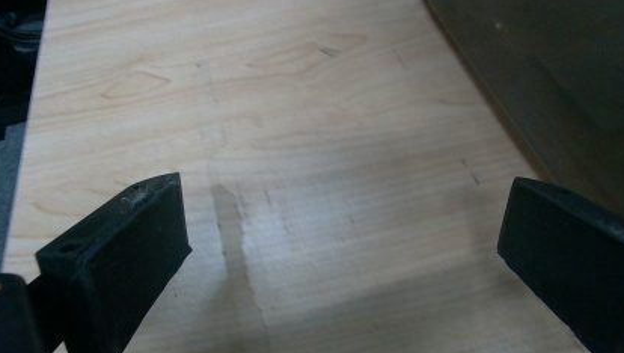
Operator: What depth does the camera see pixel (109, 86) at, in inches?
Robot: 6.2 in
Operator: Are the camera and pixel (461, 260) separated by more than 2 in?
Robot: yes
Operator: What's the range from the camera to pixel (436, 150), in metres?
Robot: 0.133 m
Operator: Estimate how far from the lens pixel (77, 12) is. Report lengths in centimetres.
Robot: 18.8 cm
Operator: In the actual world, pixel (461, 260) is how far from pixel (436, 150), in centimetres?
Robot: 4.5 cm
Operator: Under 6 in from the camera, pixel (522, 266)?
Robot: yes
